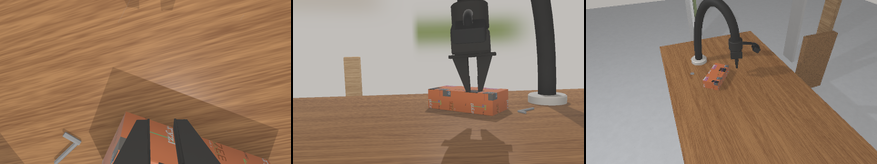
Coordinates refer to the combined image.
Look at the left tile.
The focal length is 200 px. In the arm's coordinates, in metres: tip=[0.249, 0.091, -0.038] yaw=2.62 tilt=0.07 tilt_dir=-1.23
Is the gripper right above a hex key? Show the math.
Hex key: at (70, 148)
Going straight down, the gripper lands at: (160, 77)
Error right in the image: about -0.093 m
Error up in the image: about -0.088 m
Image right, in the arm's axes = (cos(yaw), sin(yaw)) = (cos(2.62), sin(2.62)) = (-0.867, 0.498)
Image up, in the arm's axes = (-sin(yaw), cos(yaw)) = (-0.498, -0.867)
Move = error right * image right + error up * image up = -0.093 * (-0.867, 0.498) + (-0.088) * (-0.498, -0.867) = (0.124, 0.030) m
Goal = tip + move = (0.249, 0.091) + (0.124, 0.030) = (0.373, 0.121) m
Distance to move = sqrt(0.124^2 + 0.030^2) = 0.128 m
Lined up (within 0.02 m)? 0.128 >= 0.02, so no
